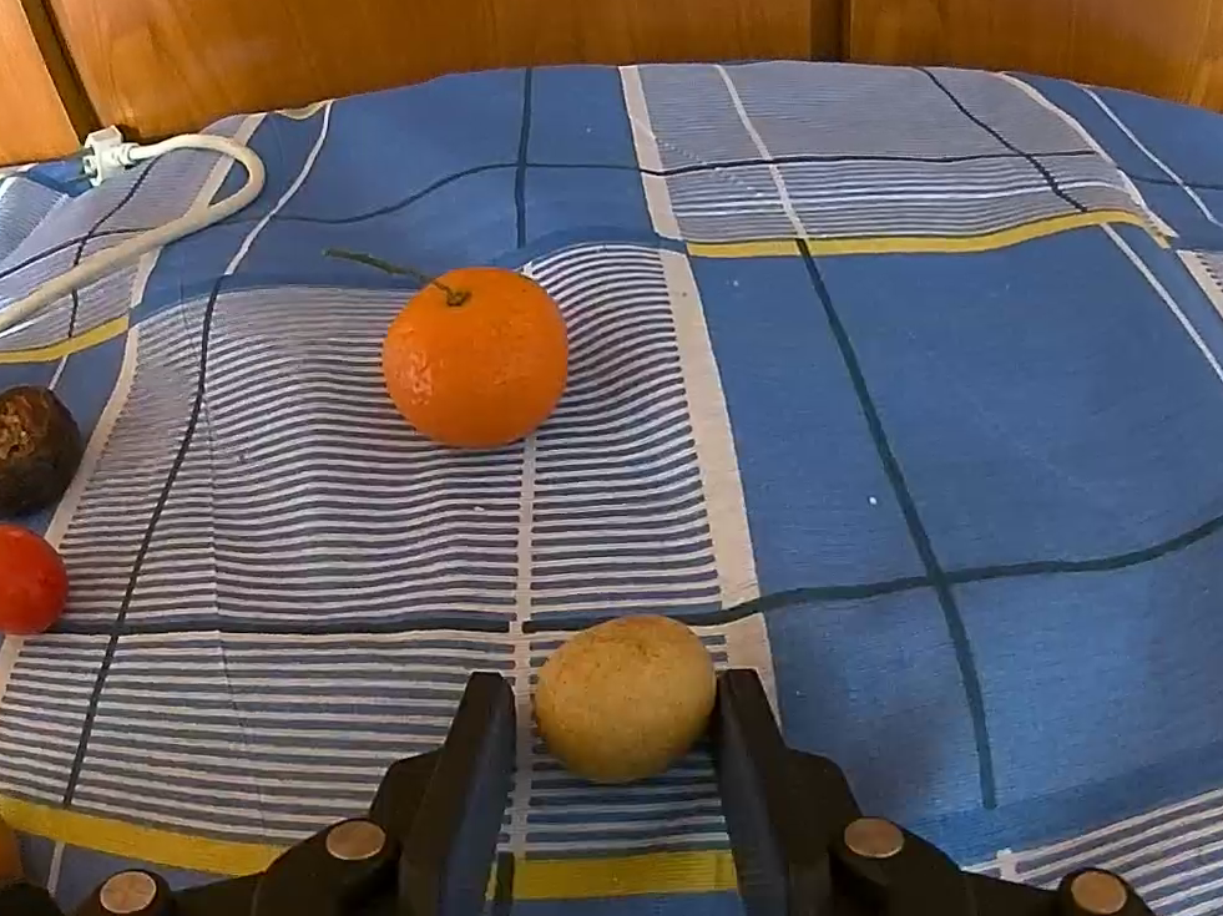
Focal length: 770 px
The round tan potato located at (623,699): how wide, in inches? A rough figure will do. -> Just about 1 inch.
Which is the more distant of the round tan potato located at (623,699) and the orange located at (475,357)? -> The orange is the more distant one.
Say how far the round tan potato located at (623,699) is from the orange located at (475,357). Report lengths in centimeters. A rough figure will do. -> 8 centimeters or so.
